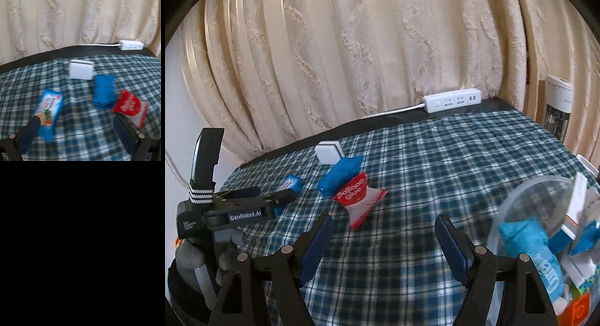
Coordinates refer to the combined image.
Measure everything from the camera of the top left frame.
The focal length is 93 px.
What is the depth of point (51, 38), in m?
0.326
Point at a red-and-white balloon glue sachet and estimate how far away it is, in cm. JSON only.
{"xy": [131, 106], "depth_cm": 17.0}
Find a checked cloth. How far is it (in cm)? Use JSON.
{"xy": [1, 97], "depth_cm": 21.4}
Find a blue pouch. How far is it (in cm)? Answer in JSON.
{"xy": [104, 92], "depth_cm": 19.5}
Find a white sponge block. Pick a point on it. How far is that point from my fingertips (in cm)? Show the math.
Where the fingertips would meet: pixel (77, 114), depth: about 13.1 cm
White sponge block: pixel (81, 71), depth: about 23.1 cm
Ahead = object depth - fingertip depth = 23.1 - 13.1 = 10.0 cm
Right of the fingertips: about 1.0 cm
Down from the fingertips: about -8.3 cm
Total distance = sqrt(ahead^2 + right^2 + down^2) = sqrt(10.0^2 + 1.0^2 + (-8.3)^2) = 13.0 cm
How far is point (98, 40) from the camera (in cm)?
37.8
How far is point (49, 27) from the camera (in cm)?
28.3
